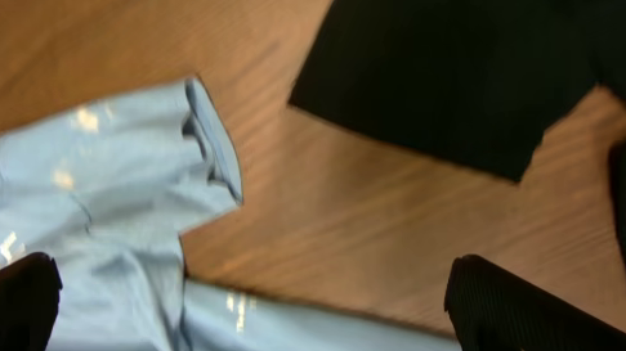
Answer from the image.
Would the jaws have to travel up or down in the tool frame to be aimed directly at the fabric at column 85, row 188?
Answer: down
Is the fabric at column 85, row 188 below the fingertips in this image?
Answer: no
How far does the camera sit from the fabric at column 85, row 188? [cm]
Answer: 32.8 centimetres
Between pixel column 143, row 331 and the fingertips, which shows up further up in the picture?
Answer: the fingertips
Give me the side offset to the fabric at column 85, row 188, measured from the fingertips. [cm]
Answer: left: 13.3 centimetres
